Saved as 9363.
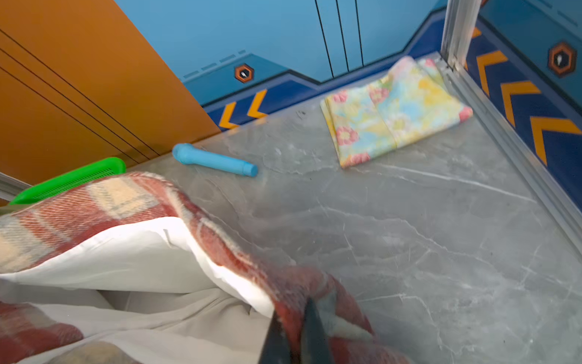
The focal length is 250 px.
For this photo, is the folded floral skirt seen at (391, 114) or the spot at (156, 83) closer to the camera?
The folded floral skirt seen at (391, 114).
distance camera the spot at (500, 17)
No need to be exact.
Approx. 40 cm.
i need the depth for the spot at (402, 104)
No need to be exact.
Approx. 45 cm.
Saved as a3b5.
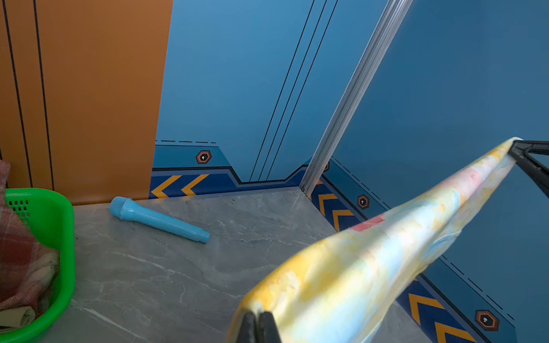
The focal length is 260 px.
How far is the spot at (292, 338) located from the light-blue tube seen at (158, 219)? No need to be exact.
Approx. 56 cm.
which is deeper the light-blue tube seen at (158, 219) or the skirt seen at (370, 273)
The light-blue tube.
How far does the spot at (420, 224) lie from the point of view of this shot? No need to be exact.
Approx. 17 cm.
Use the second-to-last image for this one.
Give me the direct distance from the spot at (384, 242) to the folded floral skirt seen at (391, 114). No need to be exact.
Approx. 22 cm.
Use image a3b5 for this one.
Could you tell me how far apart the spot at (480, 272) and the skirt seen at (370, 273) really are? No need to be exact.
Approx. 69 cm.
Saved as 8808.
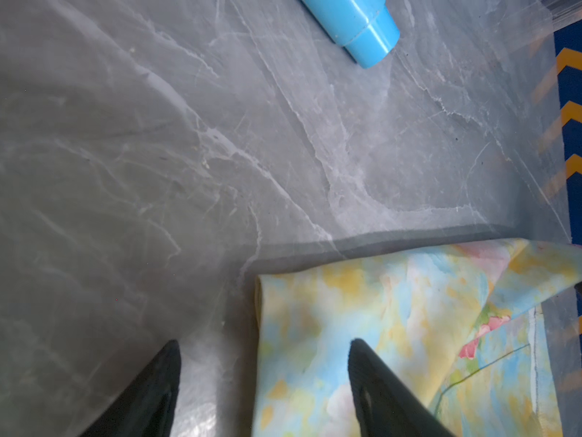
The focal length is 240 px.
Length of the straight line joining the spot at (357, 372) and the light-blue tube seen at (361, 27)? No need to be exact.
Approx. 15 cm.
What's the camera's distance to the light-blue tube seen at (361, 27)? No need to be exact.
Approx. 13 cm.
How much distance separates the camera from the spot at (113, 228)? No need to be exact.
Approx. 9 cm.
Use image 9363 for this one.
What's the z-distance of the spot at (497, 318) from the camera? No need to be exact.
Approx. 32 cm.
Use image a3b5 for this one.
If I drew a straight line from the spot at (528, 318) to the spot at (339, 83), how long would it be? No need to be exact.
Approx. 70 cm.
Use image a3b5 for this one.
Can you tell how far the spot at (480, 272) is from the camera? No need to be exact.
Approx. 64 cm.
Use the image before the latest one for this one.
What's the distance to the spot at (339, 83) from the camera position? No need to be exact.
Approx. 85 cm.
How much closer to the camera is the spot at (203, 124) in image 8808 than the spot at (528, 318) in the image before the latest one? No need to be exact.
47 cm.
